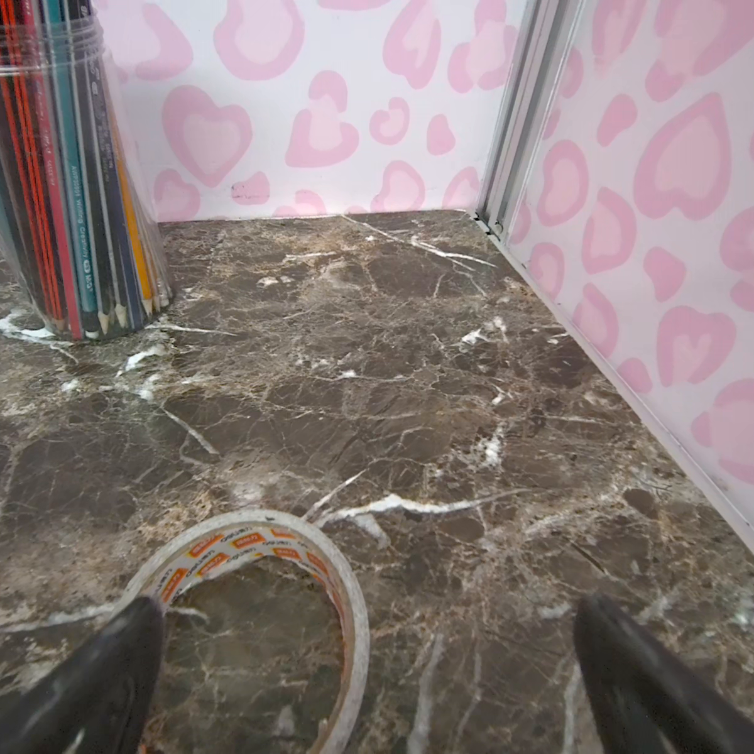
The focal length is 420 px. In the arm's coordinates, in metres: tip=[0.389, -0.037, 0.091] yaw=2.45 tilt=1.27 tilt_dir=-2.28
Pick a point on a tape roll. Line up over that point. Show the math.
Tape roll: at (277, 573)
Spot straight below the gripper: (353, 688)
Error right in the picture ≈ -0.032 m
Error up in the picture ≈ 0.044 m
Picture right, in the arm's axes = (cos(yaw), sin(yaw)) = (cos(2.45), sin(2.45)) = (-0.770, 0.638)
Picture up, in the arm's axes = (-sin(yaw), cos(yaw)) = (-0.638, -0.770)
Move = error right × picture right + error up × picture up = -0.032 × (-0.770, 0.638) + 0.044 × (-0.638, -0.770) = (-0.003, -0.054) m
Target = tip + move = (0.389, -0.037) + (-0.003, -0.054) = (0.386, -0.091) m
Distance to move = √((-0.003)² + (-0.054)²) = 0.054 m
Lined up before moving (within 0.02 m)? 0.054 ≥ 0.02, so no
